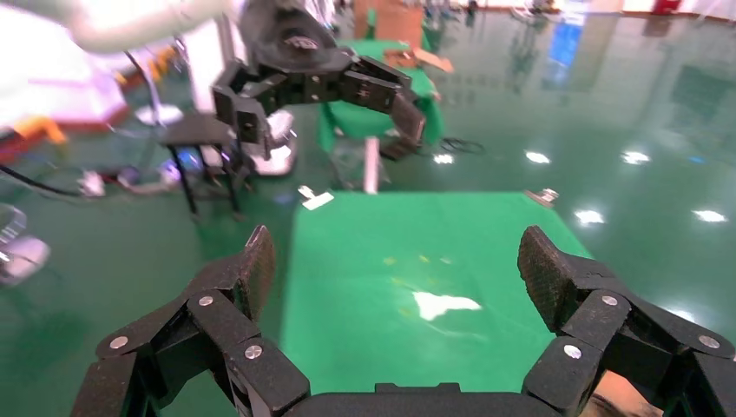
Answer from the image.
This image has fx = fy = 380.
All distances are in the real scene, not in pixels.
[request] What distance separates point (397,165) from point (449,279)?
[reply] 1.515 meters
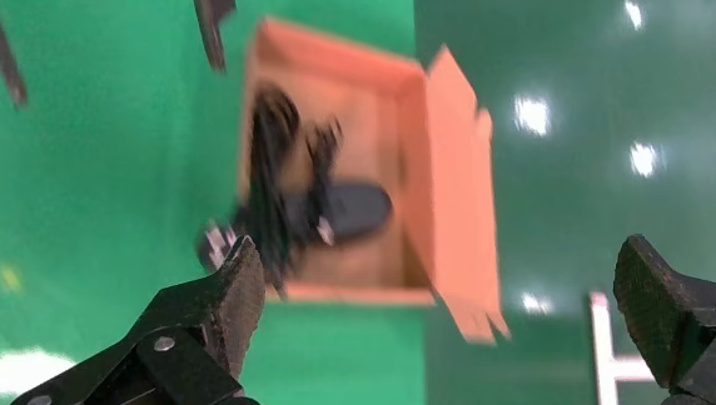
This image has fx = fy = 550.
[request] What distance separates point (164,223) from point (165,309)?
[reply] 0.365 meters
